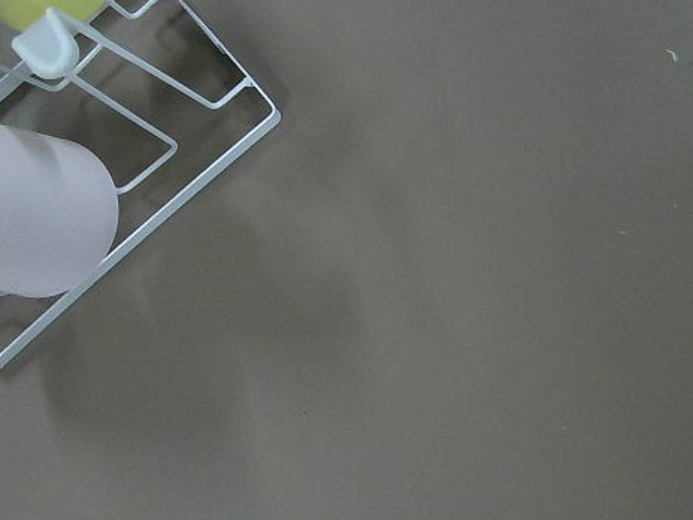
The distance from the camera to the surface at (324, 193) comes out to 398 mm.
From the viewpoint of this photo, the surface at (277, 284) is 397 mm away.
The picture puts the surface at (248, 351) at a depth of 395 mm.
